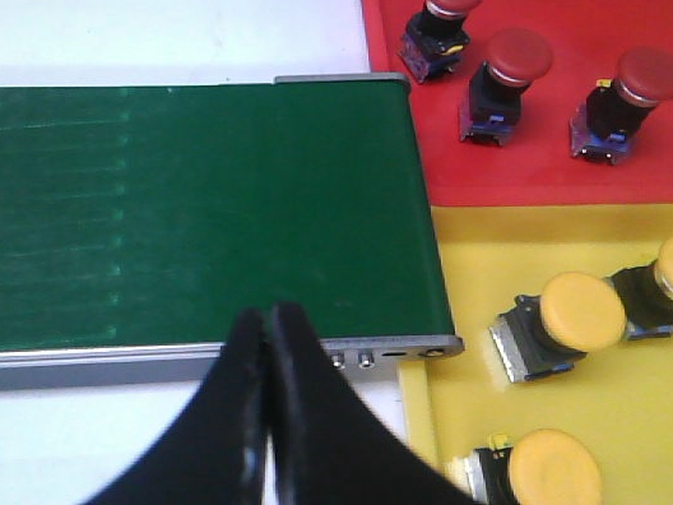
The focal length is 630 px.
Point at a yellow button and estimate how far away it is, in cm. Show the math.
Location: (581, 307)
Edge pixels: (541, 311), (623, 311)
Size in pixels = 623 − 541 = 82 px
Actual size ≈ 3.8 cm
Distance from the camera = focal length × actual size ÷ size in pixels = 630 × 3.8 ÷ 82 = 29.2 cm
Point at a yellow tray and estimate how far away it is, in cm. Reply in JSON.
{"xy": [616, 402], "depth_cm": 34.4}
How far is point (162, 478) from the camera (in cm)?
6.5
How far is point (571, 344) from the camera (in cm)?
28.6
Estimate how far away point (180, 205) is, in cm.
32.2
